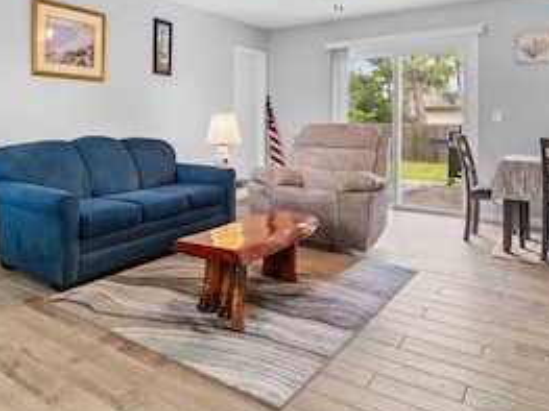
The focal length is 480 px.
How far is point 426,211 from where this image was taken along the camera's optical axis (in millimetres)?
6430

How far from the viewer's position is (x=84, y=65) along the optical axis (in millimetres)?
3809

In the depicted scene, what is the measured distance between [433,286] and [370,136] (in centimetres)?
154

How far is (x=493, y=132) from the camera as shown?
599cm

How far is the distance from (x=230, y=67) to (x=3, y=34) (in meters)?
3.38

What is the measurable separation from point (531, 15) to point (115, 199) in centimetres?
474

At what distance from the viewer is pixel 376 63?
6390mm

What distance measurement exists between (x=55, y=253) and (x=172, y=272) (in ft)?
2.80

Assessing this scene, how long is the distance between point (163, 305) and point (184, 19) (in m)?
3.51

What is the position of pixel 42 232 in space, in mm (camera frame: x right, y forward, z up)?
(-1464, 2836, -180)

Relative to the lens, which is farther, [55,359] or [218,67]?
[218,67]

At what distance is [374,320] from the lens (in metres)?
3.00

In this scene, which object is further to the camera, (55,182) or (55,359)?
(55,182)

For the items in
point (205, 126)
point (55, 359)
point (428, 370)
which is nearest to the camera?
point (55, 359)

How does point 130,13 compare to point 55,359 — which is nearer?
point 55,359

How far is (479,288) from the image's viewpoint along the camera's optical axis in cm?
368

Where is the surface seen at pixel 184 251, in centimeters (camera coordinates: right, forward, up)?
(-51, 260, -23)

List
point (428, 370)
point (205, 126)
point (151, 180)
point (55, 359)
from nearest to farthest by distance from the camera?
point (55, 359) < point (428, 370) < point (151, 180) < point (205, 126)

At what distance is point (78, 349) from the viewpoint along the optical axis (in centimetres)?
224

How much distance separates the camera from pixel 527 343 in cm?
291

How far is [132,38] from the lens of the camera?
4.35 meters

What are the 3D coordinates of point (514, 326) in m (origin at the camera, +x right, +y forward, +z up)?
(1.15, 3.11, -0.57)

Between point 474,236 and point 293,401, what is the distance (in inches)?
140
